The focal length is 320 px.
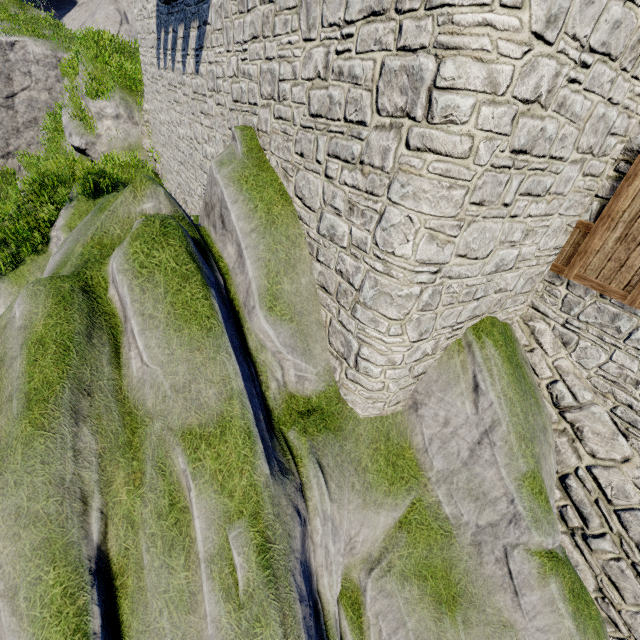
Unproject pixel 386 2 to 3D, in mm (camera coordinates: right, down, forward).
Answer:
(728, -3477, 3504)

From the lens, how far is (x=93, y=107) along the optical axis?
676 inches

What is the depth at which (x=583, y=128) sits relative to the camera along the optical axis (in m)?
4.21

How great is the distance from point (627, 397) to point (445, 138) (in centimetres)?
574

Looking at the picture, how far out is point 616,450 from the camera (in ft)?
19.1

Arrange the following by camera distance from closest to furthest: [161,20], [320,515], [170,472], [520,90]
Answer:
1. [520,90]
2. [170,472]
3. [320,515]
4. [161,20]

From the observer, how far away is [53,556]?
3402 mm

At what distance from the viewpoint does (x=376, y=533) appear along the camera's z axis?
5.57 metres

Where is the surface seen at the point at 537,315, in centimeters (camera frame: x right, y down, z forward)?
(452, -9, 664)

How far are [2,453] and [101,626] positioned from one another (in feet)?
7.24

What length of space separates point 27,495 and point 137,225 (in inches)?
145

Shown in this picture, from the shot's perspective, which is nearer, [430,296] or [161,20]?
[430,296]

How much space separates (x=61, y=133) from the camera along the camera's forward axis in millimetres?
23172

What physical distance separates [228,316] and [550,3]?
5084 millimetres

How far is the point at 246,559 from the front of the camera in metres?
3.74

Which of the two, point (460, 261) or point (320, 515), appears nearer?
point (460, 261)

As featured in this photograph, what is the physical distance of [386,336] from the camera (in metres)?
4.81

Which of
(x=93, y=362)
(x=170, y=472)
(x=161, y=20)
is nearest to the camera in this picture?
(x=170, y=472)

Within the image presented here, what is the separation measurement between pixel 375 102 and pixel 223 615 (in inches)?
247

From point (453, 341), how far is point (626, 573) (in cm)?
530

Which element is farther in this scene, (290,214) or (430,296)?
(290,214)

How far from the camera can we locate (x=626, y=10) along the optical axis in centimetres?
341

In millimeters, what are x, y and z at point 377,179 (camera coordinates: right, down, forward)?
(741, -1809, 4121)
